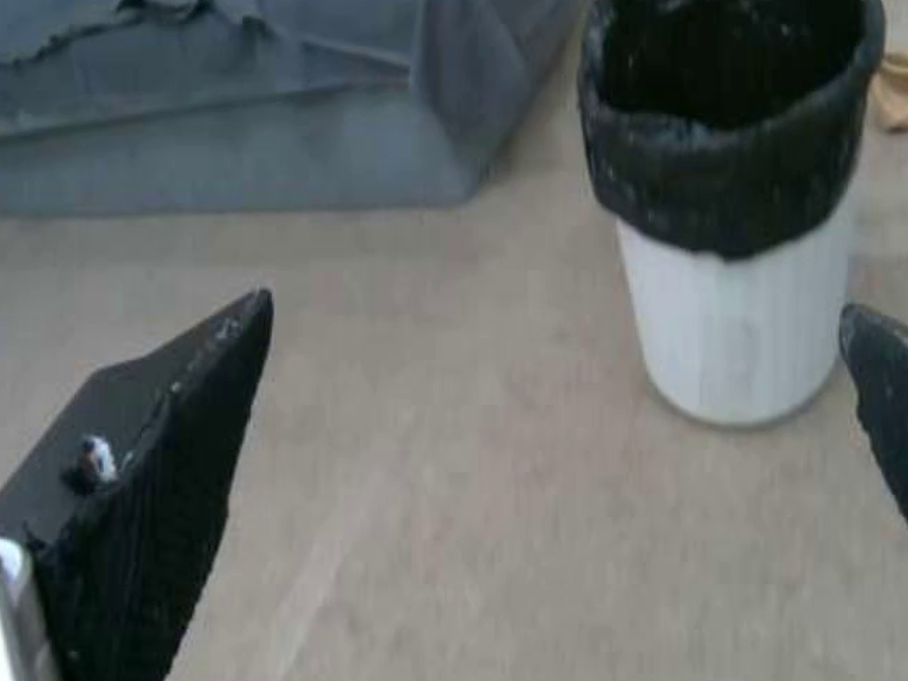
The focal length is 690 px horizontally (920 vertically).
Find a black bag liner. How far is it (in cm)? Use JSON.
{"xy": [727, 72], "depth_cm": 69.3}
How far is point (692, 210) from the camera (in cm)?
53.4
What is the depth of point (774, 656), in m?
0.516
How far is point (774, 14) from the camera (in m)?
0.645
